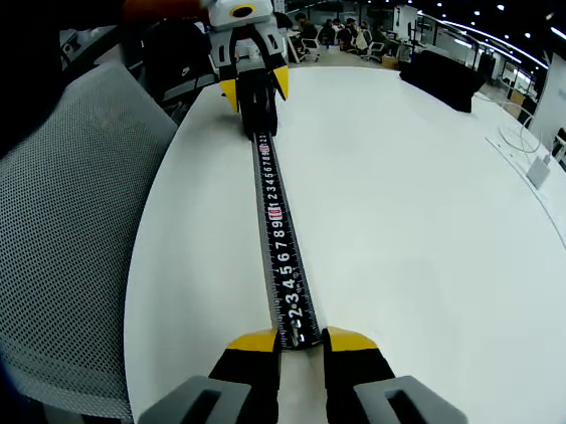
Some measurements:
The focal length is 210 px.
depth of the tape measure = 13 cm
